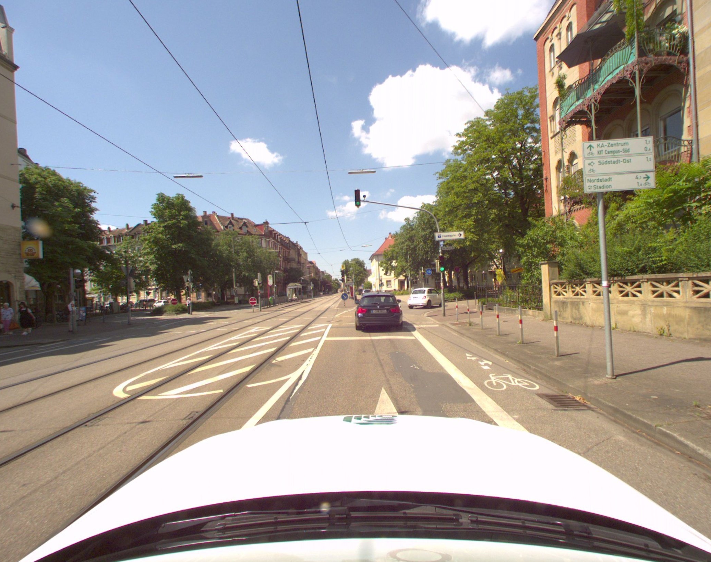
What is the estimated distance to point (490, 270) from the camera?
2594 inches

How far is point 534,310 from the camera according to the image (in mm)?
12477

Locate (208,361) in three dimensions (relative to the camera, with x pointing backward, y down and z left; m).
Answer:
(-7.56, 1.79, 3.30)

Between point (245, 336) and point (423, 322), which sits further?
point (423, 322)

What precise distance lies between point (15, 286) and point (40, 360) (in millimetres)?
14530

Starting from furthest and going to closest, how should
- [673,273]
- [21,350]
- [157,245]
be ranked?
1. [157,245]
2. [21,350]
3. [673,273]

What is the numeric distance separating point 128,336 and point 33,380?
31.8 ft

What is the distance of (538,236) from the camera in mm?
12224

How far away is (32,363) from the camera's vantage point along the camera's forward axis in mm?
9154

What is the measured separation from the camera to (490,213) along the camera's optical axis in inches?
860

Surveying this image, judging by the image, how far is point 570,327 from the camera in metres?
9.41

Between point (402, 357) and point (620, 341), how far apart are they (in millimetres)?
4656

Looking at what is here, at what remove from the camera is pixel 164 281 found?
3961cm

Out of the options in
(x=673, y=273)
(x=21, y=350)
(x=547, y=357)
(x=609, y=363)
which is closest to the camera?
(x=609, y=363)

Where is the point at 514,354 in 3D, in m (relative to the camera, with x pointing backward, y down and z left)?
(-6.85, 1.51, -3.35)

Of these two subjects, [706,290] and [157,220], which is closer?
[706,290]

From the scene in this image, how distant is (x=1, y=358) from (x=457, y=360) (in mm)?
14272

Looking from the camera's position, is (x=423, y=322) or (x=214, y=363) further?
(x=423, y=322)

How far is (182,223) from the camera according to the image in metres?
36.7

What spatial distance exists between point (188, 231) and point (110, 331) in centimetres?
2058

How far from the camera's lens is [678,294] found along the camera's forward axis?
22.7 ft

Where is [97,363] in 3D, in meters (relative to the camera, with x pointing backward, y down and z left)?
(-8.27, 1.99, 6.28)

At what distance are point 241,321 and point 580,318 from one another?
55.2 feet
